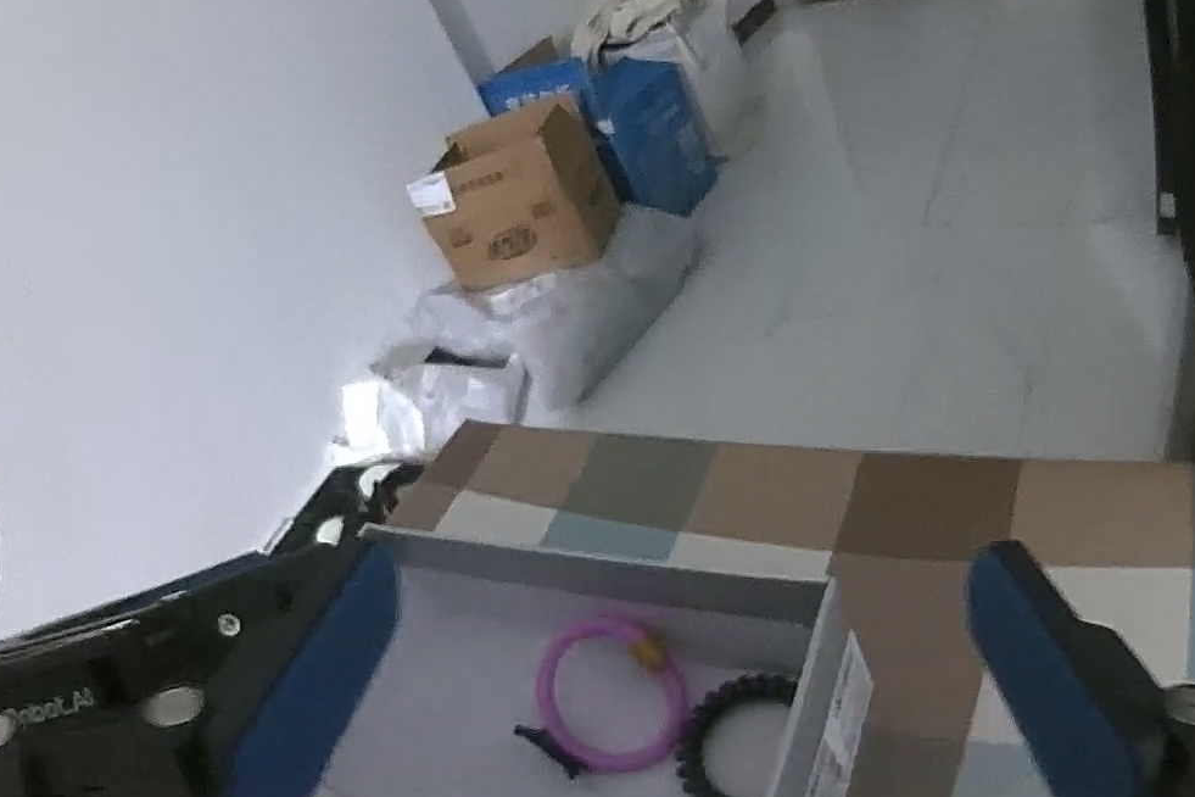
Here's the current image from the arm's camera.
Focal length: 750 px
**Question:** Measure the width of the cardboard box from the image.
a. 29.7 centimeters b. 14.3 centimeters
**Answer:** a.

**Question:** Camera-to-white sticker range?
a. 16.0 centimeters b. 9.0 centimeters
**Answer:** a.

